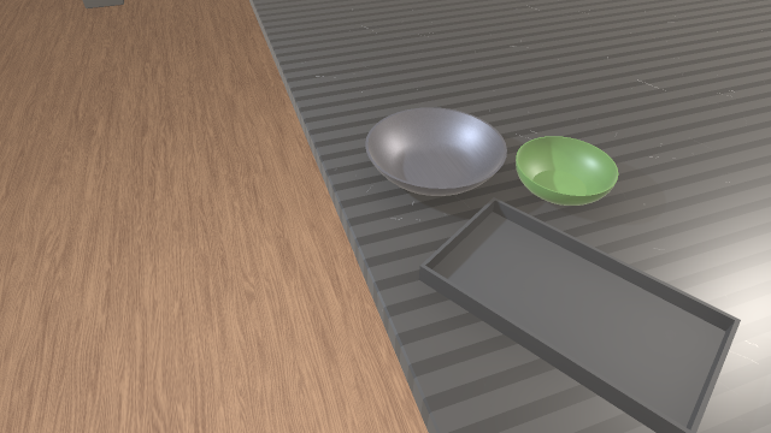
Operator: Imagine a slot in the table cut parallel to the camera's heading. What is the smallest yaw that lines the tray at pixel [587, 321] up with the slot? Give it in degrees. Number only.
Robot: 49
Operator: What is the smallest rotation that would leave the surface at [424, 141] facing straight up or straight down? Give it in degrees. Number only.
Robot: 36
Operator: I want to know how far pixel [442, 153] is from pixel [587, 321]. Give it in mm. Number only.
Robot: 266
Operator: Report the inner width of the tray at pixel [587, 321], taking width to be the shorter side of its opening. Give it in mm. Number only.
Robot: 120
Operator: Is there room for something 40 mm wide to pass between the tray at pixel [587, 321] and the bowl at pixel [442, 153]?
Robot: Nope.
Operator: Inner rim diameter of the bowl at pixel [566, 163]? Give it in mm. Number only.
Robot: 105
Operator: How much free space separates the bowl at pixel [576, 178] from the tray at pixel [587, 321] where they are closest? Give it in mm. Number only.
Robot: 30
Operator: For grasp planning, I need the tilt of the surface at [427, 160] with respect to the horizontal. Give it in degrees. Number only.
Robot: 0
